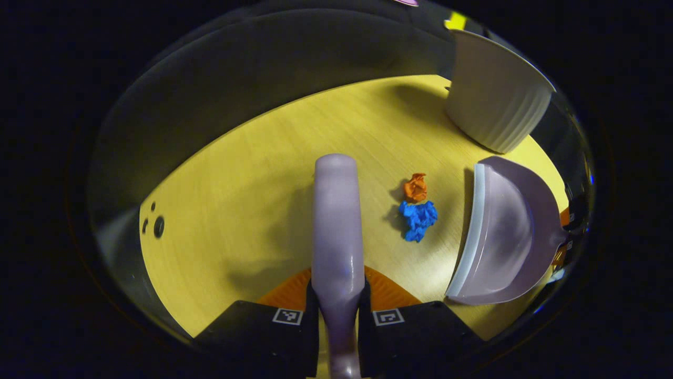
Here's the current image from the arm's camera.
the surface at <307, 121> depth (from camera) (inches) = 10.3
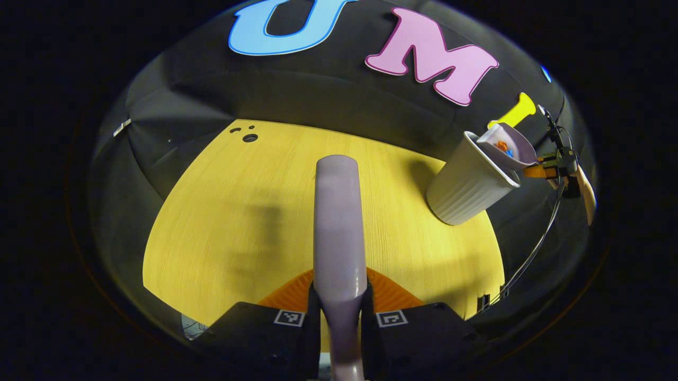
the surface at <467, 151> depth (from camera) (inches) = 12.0
